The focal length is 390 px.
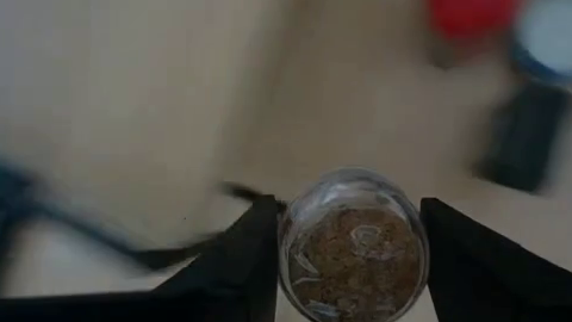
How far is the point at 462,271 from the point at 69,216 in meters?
0.188

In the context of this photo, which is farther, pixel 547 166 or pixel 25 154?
pixel 25 154

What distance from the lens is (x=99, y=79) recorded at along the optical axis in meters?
0.195

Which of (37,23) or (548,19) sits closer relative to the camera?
(37,23)

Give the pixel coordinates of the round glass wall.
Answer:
(292,254)

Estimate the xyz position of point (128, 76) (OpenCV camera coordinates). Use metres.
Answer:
(-0.074, -0.040, 0.189)

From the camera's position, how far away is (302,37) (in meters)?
0.320

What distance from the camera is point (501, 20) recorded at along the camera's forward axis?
0.200 meters

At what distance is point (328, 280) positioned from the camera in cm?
8.9

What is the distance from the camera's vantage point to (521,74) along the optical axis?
26.3cm

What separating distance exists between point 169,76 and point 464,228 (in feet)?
0.480

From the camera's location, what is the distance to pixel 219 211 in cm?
33.8

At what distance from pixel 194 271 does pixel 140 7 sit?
162mm

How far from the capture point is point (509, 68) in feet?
0.873

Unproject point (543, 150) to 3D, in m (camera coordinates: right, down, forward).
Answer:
(0.133, -0.005, 0.186)

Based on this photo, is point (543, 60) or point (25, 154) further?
point (543, 60)

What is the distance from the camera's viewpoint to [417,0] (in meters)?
0.289

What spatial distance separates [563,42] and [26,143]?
0.317 meters

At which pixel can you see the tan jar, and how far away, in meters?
(352, 248), 0.090 meters
